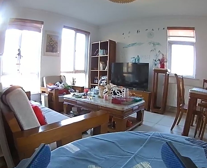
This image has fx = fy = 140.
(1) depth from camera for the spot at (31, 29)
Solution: 3198 millimetres
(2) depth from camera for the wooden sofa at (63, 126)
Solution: 922 millimetres
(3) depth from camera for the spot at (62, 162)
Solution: 278 millimetres
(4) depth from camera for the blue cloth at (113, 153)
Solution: 335 millimetres
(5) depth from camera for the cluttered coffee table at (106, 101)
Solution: 2286 millimetres
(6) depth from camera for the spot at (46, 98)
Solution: 3052 millimetres
